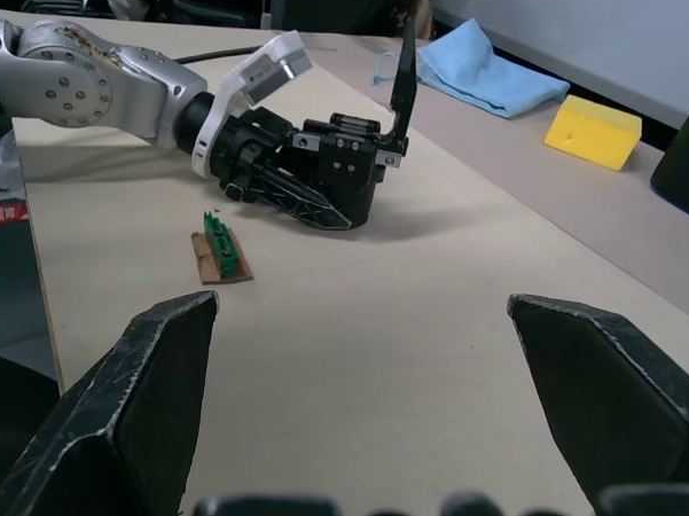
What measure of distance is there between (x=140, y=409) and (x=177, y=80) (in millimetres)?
300

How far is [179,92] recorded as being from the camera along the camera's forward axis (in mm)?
310

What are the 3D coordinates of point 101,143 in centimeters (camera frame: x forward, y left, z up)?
(36.0, 19.6, 9.2)

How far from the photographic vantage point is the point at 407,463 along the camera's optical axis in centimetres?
19.2

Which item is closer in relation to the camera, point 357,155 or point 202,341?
point 202,341

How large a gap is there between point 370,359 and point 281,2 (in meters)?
1.03

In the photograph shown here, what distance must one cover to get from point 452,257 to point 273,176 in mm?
139

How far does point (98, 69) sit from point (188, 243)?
0.13 meters

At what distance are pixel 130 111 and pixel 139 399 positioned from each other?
299 millimetres

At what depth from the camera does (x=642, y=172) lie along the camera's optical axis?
55.7cm

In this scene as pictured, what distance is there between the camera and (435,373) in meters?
0.23

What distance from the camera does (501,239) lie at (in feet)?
1.18

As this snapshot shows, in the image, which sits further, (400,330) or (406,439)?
(400,330)

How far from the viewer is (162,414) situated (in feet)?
0.23

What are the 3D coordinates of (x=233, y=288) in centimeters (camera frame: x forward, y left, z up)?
(25.9, 6.3, -1.8)

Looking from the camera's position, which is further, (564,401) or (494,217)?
(494,217)

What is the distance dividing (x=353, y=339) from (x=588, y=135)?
462 millimetres

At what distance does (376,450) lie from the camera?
195 mm

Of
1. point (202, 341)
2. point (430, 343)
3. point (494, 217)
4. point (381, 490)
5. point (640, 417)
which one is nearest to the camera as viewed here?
point (640, 417)

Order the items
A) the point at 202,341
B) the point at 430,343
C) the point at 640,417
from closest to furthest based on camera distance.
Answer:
1. the point at 640,417
2. the point at 202,341
3. the point at 430,343

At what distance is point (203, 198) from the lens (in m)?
0.33

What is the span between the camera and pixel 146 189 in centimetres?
32.0

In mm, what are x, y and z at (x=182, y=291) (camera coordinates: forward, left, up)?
(250, 89, -19)
